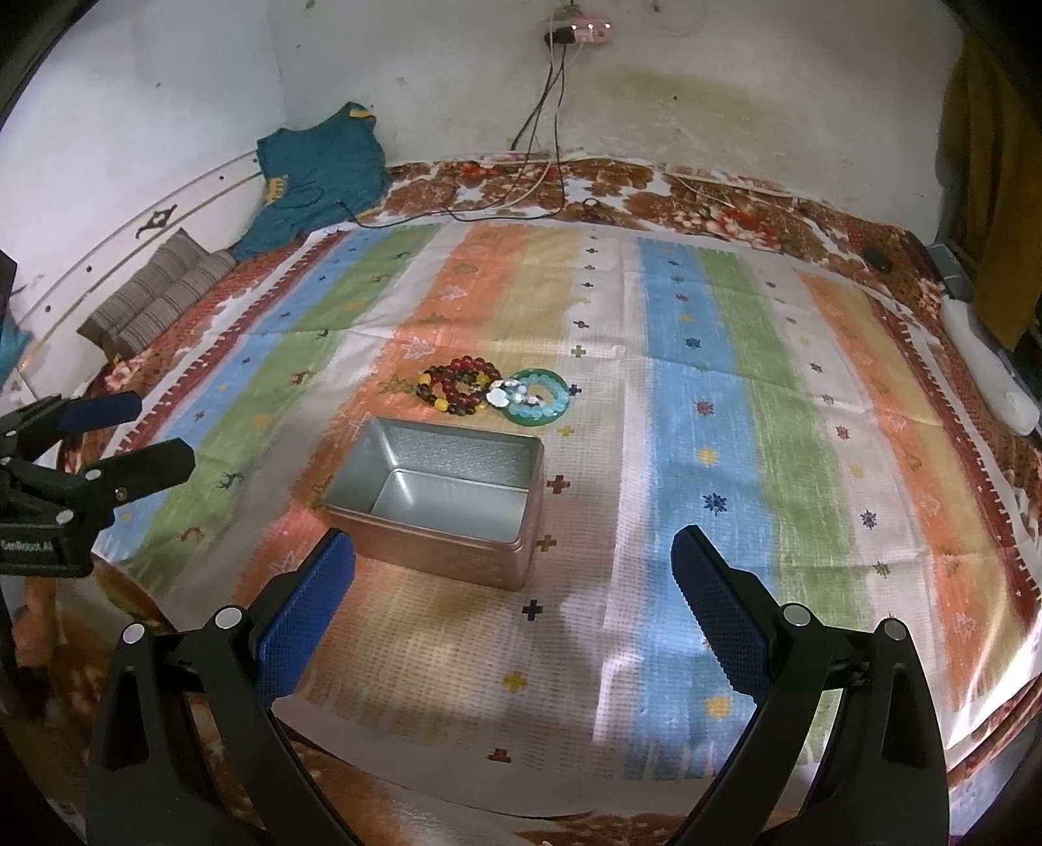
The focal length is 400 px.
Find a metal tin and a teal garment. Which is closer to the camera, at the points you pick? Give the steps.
Metal tin: pixel (428, 498), depth ≈ 32.5 cm
Teal garment: pixel (327, 172), depth ≈ 83.0 cm
Comparison: 32.5 < 83.0
Answer: metal tin
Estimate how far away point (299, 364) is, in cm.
45.3
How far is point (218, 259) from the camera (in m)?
0.679
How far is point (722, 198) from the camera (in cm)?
75.1
